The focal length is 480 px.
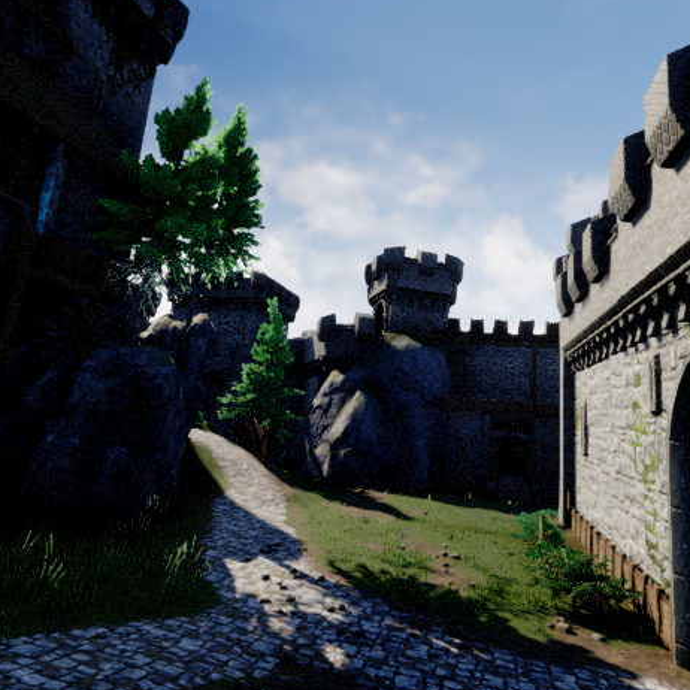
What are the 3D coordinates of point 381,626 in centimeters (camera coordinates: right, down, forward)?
(83, 620, 1101)

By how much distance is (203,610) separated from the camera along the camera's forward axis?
11.1 metres

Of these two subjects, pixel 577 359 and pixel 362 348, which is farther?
pixel 362 348

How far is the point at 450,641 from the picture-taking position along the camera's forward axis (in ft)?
34.7

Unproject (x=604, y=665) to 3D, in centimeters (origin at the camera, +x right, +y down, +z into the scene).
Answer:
(528, 648, 1004)

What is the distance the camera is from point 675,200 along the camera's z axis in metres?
9.83

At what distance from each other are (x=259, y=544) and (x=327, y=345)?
73.9 feet

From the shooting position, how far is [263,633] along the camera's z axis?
1019 cm

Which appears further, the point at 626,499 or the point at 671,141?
the point at 626,499

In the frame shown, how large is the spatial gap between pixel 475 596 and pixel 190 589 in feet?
24.3

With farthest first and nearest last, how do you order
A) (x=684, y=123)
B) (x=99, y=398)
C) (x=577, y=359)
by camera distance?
(x=577, y=359)
(x=99, y=398)
(x=684, y=123)

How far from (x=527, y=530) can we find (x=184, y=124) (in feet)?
74.0

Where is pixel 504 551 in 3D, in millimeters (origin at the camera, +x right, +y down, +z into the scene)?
(5858, 7527, 17930)

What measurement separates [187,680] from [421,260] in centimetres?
3324

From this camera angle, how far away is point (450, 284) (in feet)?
127

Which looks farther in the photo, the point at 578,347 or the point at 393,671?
the point at 578,347

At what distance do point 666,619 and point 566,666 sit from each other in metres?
3.07

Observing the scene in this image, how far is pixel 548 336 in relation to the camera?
127 ft

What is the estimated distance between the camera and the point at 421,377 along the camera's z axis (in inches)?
1308

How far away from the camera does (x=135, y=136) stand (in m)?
26.8

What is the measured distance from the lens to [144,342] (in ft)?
75.7

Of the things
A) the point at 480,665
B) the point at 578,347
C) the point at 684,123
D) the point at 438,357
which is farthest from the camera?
the point at 438,357

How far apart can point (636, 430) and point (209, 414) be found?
41652 mm
